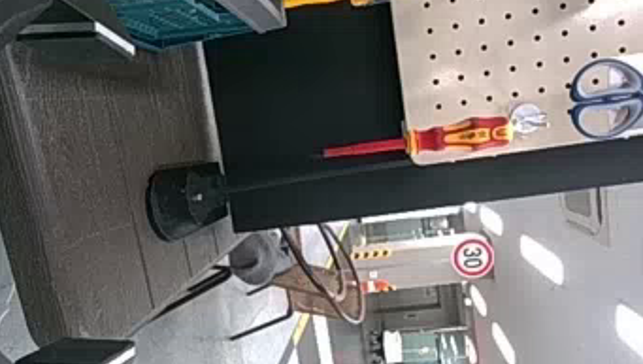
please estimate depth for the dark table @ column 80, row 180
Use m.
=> 0.34
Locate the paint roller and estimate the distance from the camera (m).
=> Not visible
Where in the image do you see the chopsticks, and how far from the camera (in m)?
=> Not found
